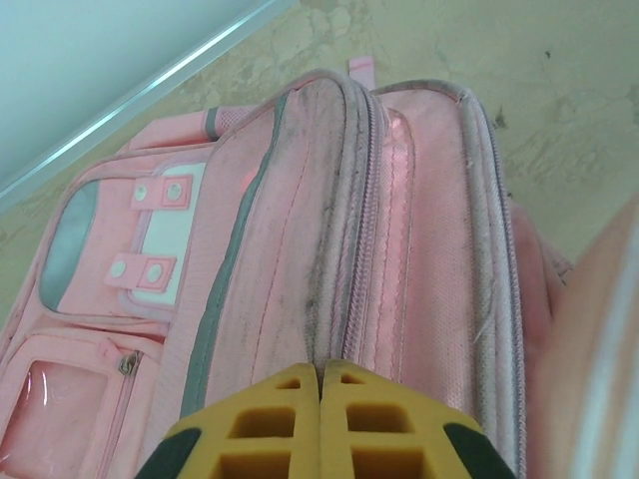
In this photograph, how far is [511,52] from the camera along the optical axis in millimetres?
392

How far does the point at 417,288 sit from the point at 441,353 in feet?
0.070

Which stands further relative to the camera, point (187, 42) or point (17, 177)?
point (187, 42)

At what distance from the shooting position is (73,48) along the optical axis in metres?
0.436

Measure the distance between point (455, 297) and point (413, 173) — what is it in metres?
0.050

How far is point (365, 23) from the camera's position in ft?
1.416

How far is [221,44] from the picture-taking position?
0.459 meters

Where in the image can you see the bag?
(301, 230)

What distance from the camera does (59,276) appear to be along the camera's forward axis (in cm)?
30.8

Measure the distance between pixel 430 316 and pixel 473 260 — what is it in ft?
0.067

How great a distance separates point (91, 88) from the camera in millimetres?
483

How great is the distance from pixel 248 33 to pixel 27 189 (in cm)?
30.6

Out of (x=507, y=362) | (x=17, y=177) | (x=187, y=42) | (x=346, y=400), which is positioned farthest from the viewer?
(x=187, y=42)

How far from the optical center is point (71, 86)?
1.530 feet

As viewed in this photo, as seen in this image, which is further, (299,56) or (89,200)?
(299,56)

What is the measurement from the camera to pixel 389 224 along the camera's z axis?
13.3 cm

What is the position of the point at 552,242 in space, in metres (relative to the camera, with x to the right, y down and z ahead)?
(0.199, 0.005, 0.324)

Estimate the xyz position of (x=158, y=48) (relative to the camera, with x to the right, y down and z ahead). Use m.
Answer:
(-0.203, -0.243, 0.497)
